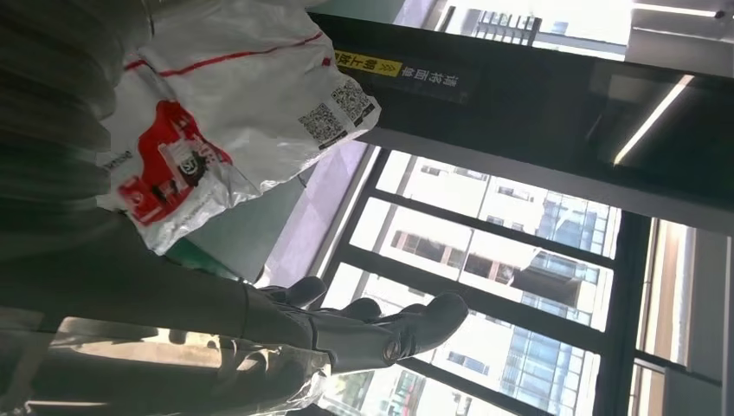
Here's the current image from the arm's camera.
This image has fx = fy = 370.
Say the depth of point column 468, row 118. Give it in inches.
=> 13.1 inches
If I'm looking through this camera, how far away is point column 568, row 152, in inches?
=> 12.1 inches
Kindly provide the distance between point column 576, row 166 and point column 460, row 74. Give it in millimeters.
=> 131 millimeters
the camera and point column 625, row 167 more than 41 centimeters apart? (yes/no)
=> No
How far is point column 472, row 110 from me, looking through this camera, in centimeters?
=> 33.3 centimeters
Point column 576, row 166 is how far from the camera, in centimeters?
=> 30.2 centimeters
